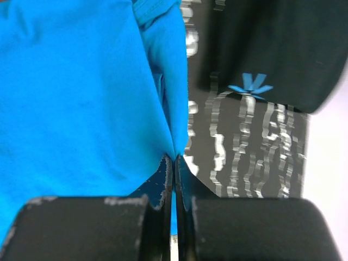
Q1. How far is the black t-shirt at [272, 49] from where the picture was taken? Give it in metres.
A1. Somewhere near 0.226 m.

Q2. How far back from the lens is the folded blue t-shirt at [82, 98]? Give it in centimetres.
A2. I'd say 17.8 cm.

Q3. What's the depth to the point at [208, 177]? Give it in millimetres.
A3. Maybe 291 mm.

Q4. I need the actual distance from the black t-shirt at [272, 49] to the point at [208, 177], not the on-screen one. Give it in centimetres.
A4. Around 17.3 cm.

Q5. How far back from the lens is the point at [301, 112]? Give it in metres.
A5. About 0.367 m from the camera.

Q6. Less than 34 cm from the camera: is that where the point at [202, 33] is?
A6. yes

